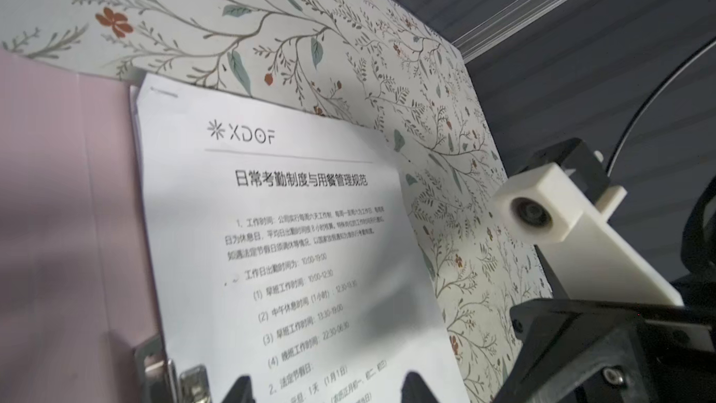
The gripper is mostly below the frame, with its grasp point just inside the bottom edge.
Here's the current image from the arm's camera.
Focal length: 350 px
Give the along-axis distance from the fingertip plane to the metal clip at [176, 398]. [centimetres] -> 2.3 cm
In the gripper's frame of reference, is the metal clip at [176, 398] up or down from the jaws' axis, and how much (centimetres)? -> 3.2 cm down
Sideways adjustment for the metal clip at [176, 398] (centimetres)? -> 5.4 cm left
